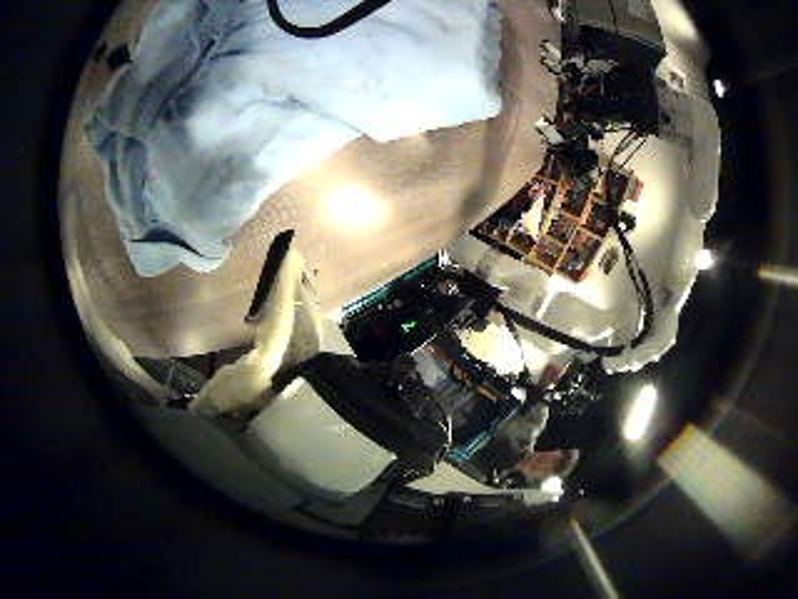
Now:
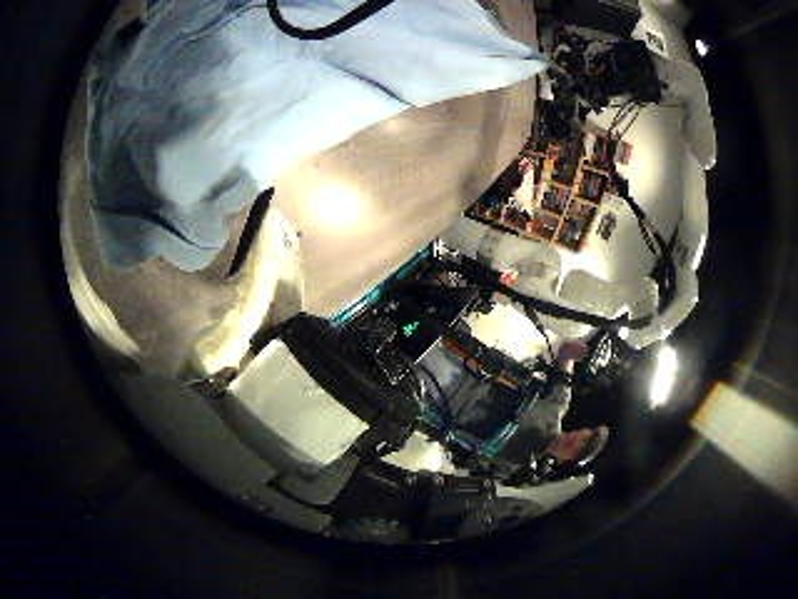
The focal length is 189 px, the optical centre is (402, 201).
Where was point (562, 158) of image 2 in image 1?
[573, 188]
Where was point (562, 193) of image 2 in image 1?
[569, 222]
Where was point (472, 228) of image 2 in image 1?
[475, 246]
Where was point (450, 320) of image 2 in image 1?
[444, 323]
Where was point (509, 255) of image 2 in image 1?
[509, 276]
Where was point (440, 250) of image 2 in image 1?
[444, 261]
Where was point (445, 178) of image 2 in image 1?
[456, 203]
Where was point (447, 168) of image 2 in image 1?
[460, 195]
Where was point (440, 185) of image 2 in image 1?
[452, 208]
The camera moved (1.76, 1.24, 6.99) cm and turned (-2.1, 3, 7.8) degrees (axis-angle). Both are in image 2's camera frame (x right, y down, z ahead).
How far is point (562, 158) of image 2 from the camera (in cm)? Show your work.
Same point in image 1: (573, 188)
Lens distortion: too large to triangulate
Depth ≈ 173.8 cm
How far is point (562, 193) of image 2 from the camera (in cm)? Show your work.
Same point in image 1: (569, 222)
Lens distortion: too large to triangulate
Depth ≈ 180.2 cm
